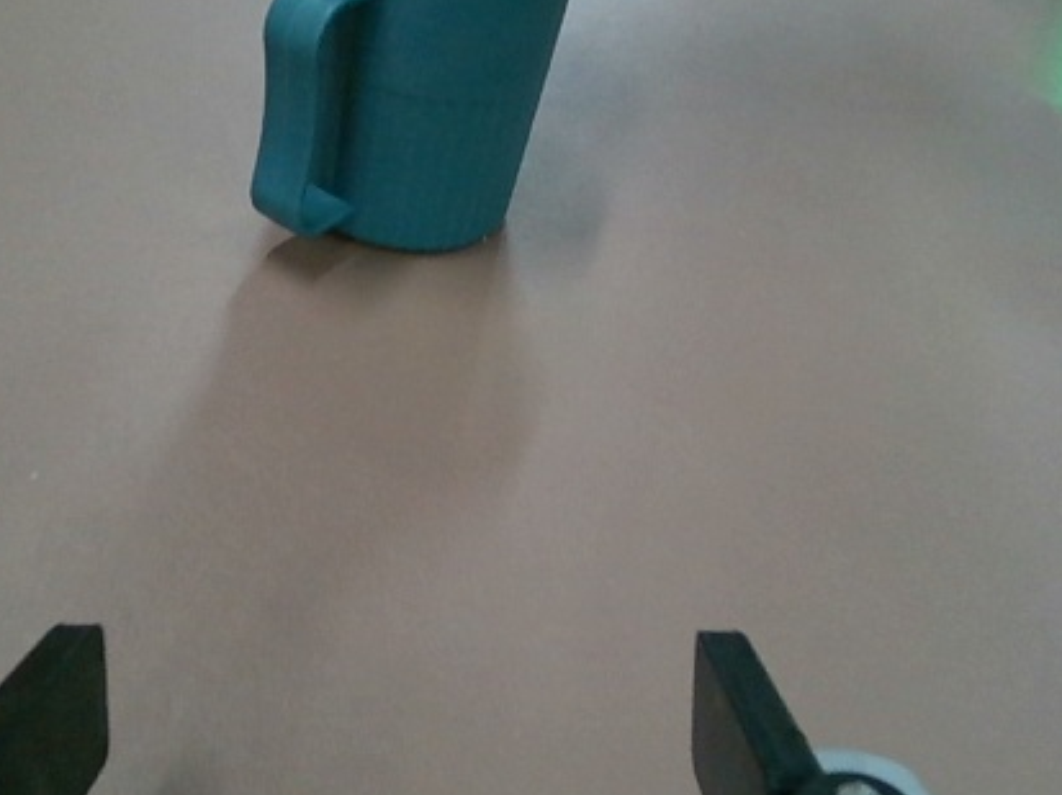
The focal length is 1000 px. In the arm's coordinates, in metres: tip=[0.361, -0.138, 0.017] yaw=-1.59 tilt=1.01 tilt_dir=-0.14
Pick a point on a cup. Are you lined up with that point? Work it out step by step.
Cup: at (410, 42)
Where the gripper would land if it went straight down: (379, 742)
Offset right in the image ~ -0.009 m, after correcting for the viewing angle (in raw pixels, the point is right of the landing spot)
Offset up in the image ~ 0.161 m
Image right, in the arm's axes = (cos(yaw), sin(yaw)) = (cos(-1.59), sin(-1.59)) = (-0.019, -1.000)
Image up, in the arm's axes = (-sin(yaw), cos(yaw)) = (1.000, -0.019)
Move = offset right * image right + offset up * image up = -0.009 * (-0.019, -1.000) + 0.161 * (1.000, -0.019) = (0.161, 0.006) m
New position = tip + move = (0.361, -0.138) + (0.161, 0.006) = (0.522, -0.132) m
Distance to move = sqrt(0.161**2 + 0.006**2) = 0.161 m
Lined up (within 0.02 m)? 0.161 >= 0.02, so no
